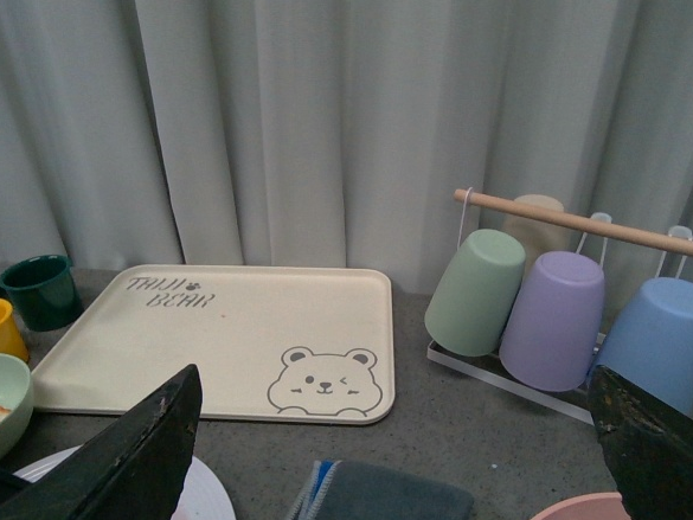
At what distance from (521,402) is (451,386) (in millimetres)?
69

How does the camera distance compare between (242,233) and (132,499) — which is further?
(242,233)

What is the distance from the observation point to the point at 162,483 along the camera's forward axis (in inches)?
3.24

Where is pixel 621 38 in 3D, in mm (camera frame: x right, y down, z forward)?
(278, -224, 478)

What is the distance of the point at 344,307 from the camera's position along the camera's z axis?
1.972ft

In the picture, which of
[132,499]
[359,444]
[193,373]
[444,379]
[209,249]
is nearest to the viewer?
[132,499]

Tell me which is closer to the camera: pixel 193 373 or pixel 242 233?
pixel 193 373

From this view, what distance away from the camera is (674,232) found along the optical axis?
17.79 inches

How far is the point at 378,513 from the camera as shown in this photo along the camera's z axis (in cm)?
34.8

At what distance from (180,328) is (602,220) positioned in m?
0.477

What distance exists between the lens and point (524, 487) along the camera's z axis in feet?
1.251

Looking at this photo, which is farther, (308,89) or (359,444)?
(308,89)

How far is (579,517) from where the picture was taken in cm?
26.6

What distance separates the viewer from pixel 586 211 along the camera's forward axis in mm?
610

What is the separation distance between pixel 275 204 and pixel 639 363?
1.390ft

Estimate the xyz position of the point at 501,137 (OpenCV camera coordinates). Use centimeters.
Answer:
(18.6, -14.6, 56.8)

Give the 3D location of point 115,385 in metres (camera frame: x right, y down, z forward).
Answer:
(-0.239, 0.130, 0.482)

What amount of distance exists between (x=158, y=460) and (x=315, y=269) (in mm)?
582

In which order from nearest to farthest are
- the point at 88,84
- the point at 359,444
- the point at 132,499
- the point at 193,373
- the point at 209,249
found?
the point at 132,499 → the point at 193,373 → the point at 359,444 → the point at 88,84 → the point at 209,249

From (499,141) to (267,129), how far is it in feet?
0.904

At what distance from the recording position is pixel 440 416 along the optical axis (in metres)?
0.449

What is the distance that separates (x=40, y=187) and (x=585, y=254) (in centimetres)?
69.1

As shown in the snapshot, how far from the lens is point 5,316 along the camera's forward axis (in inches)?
19.18
